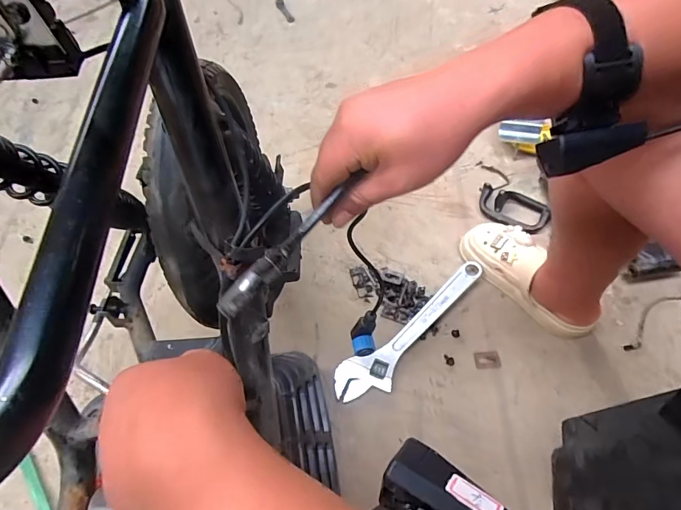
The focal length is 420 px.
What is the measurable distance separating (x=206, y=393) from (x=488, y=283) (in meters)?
0.694

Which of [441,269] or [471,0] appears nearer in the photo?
[441,269]

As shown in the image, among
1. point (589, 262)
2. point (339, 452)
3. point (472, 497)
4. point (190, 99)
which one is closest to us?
point (472, 497)

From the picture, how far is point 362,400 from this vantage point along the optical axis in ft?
2.332

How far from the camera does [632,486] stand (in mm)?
459

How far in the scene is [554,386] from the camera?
710 mm

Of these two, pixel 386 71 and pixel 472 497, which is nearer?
pixel 472 497

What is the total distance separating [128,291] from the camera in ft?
1.752

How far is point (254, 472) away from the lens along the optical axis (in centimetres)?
17.0

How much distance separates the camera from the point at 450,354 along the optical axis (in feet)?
2.440

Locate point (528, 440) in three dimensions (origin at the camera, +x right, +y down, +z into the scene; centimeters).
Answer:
(29.5, 29.1, 66.0)

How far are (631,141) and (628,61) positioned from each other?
62 mm

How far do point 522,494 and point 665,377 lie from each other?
1.088ft

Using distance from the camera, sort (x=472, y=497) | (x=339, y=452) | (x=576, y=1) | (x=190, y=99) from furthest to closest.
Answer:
(x=339, y=452) > (x=576, y=1) > (x=190, y=99) > (x=472, y=497)

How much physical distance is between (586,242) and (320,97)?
0.854 m

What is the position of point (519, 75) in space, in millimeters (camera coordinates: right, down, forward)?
(113, -113, 266)

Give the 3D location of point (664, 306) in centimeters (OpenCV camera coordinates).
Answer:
(58.9, 9.3, 76.5)

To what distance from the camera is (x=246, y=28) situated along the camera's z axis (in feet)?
4.377

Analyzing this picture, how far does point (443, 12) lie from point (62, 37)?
1.316 meters

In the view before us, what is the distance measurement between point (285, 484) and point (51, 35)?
0.278 meters

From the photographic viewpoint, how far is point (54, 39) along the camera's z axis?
0.249m

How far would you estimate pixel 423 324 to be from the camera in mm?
759

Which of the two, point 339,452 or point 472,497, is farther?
point 339,452
